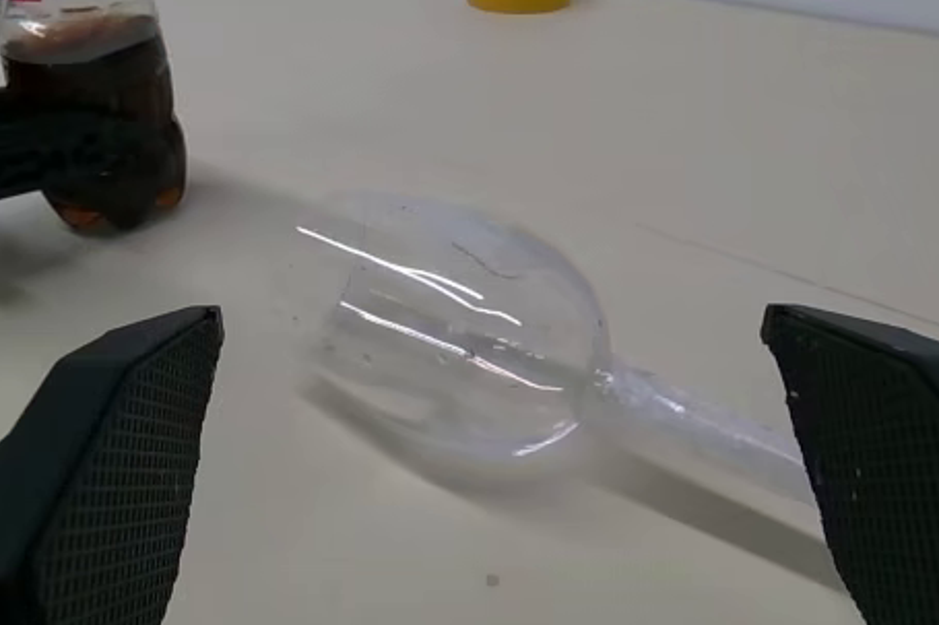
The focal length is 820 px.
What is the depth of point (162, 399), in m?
0.082
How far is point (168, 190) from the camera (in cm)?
38.8
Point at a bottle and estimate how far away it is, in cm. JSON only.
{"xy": [75, 17], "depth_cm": 32.8}
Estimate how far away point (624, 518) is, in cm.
24.4
